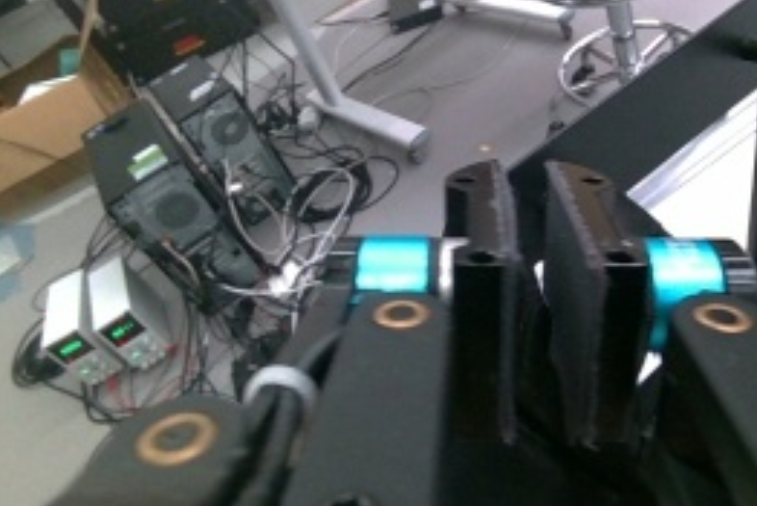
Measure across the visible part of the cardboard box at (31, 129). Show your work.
Physical size ≈ 39.4 cm
Edges: (3, 80), (62, 183)
Size in the image = √((62 - 3)² + (183 - 80)²) = 119 px
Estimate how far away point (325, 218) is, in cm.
149.6
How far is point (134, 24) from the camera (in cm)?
228.8
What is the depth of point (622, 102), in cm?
13.7
